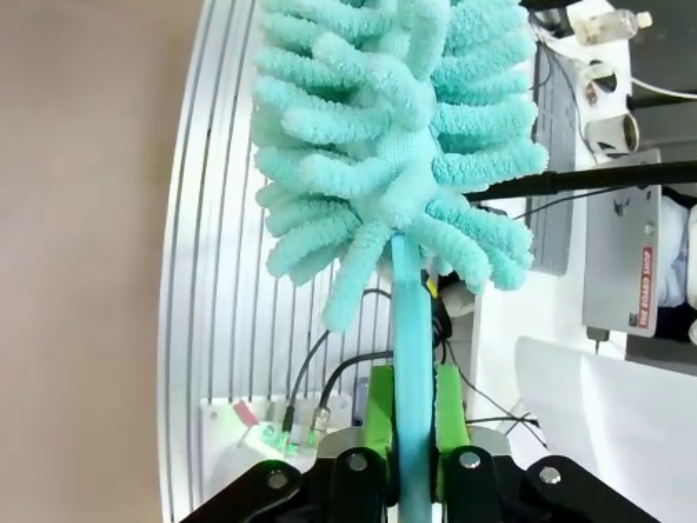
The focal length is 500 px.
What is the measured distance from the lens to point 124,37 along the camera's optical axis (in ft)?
1.428

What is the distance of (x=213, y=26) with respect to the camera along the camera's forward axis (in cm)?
62.5

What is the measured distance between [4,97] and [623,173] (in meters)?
0.558

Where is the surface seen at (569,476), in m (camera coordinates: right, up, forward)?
(0.046, -0.046, 0.092)

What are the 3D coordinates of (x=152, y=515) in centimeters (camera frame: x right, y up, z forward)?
(-21.4, -27.0, 46.2)

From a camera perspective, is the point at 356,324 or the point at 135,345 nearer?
the point at 135,345

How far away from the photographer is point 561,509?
0.084m

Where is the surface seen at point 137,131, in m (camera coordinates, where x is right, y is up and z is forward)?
(-0.209, 0.126, 0.452)

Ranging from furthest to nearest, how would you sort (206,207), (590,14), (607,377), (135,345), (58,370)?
(590,14) > (206,207) > (607,377) > (135,345) > (58,370)

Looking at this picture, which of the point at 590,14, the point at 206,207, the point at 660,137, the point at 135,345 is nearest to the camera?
the point at 135,345

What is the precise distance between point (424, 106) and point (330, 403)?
674 millimetres

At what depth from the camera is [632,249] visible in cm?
83.1

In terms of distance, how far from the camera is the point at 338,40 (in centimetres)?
11.0

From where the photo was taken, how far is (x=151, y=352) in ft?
1.531

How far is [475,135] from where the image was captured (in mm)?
123

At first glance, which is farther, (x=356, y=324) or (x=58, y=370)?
(x=356, y=324)

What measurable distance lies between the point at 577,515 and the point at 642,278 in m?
0.876

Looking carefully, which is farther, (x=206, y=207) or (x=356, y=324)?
(x=356, y=324)

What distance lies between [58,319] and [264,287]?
31.7 centimetres

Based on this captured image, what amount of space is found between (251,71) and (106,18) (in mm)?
266

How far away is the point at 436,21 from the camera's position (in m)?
0.103

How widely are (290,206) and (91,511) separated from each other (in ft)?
1.541

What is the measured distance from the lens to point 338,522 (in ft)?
0.284
